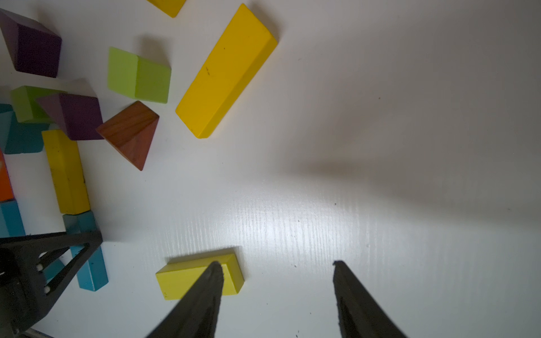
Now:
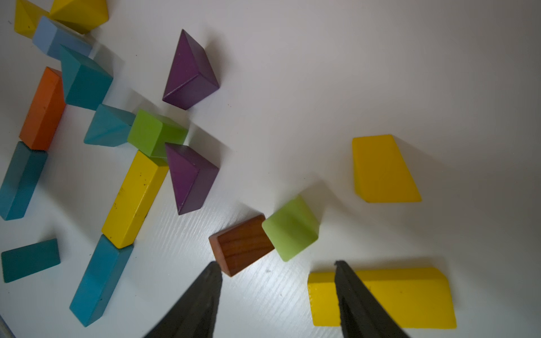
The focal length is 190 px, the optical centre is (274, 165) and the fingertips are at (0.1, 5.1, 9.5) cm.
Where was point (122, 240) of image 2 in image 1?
[74, 207]
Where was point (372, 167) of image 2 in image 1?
out of view
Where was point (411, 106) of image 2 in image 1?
out of view
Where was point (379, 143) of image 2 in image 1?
out of view
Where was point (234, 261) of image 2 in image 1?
[117, 137]
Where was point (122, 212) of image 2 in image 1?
[61, 186]
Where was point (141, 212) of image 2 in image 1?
[74, 175]
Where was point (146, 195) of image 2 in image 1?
[65, 158]
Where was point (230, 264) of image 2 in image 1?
[114, 140]
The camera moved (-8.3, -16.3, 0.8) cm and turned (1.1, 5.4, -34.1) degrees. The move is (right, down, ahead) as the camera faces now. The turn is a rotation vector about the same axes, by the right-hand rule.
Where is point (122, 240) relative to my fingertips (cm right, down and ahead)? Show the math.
Match in image 1: (74, 207)
Lens distortion: small
Corrected for the turn = (74, 207) rotated by (-1.1, -5.4, 34.1) degrees = (44, 77)
Parallax in y = 77 − 240 = -163 px
Pixels from centre = 77 − 165 = -88 px
Depth = (focal length × move down − pixels from centre × move ahead) ÷ parallax = (190 × (-16.3) − (-88) × 0.8) ÷ (-163) = (-3097 − (-70.4)) ÷ (-163) = -3026.6 ÷ (-163) = 18.6 cm
Right of the camera ≈ -15.0 cm
Down from the camera ≈ 6.8 cm
Offset = (right, down, depth) − fingertips = (-15.0, 6.8, 18.6) − (0.1, 5.1, 9.5) = (-15.1, 1.7, 9.1) cm
If I closed now, would that point be between the fingertips? no
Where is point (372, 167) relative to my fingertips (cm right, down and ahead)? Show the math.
Match in image 1: out of view, so can't triangulate
Depth by eye ≈ 12.1 cm
Right of the camera = (x − centre x) × depth ÷ focal length = (372 − 274) × 12.1 ÷ 190 = 6.2 cm
Down from the camera = (y − centre y) × depth ÷ focal length = (167 − 165) × 12.1 ÷ 190 = 0.1 cm
Offset = (right, down, depth) − fingertips = (6.2, 0.1, 12.1) − (0.1, 5.1, 9.5) = (6.1, -5.0, 2.6) cm
If I closed now, would that point be between the fingertips? no
